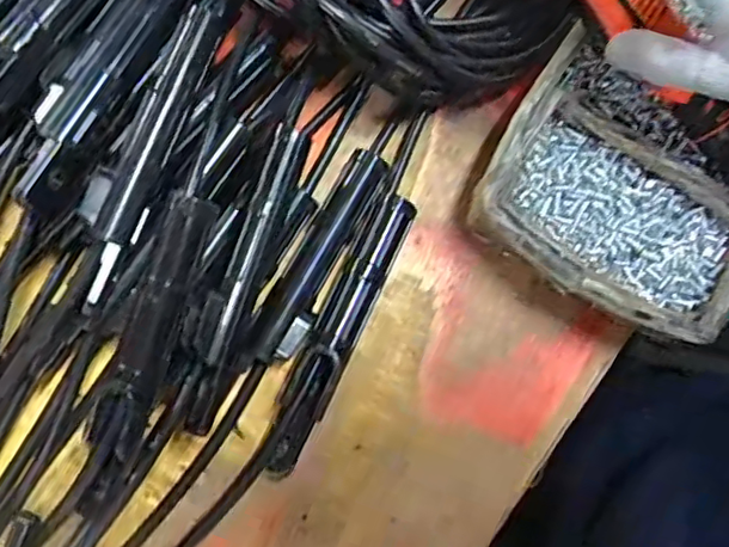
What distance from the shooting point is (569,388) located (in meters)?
0.465

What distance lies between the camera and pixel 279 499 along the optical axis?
1.458ft

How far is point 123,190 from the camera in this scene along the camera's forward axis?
1.285 ft

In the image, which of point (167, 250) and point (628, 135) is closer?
point (167, 250)

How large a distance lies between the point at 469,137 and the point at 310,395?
0.705 feet

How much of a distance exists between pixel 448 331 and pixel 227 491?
17.6cm

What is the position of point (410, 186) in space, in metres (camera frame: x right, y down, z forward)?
(0.032, -0.061, 0.495)

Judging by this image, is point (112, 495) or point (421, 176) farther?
point (421, 176)

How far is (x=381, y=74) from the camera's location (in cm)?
45.1

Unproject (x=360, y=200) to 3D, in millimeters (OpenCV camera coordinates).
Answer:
(-3, -49, 465)

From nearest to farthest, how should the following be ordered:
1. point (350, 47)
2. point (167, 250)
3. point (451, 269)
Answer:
point (167, 250), point (350, 47), point (451, 269)

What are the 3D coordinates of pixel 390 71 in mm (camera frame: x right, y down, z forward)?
(16, -129, 447)

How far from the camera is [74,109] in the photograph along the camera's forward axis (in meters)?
0.399

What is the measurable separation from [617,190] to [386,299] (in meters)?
0.170

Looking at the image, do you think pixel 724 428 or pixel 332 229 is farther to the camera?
pixel 724 428

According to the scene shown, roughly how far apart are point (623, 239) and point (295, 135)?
22.5cm

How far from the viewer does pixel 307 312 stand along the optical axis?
1.499 ft

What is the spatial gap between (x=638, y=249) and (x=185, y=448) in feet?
1.057

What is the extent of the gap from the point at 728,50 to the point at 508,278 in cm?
19.5

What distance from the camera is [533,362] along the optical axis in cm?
47.3

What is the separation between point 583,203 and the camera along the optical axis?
463mm

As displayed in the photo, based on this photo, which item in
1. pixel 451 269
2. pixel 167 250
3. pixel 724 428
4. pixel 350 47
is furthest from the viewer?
pixel 724 428

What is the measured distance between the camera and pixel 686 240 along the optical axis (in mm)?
471
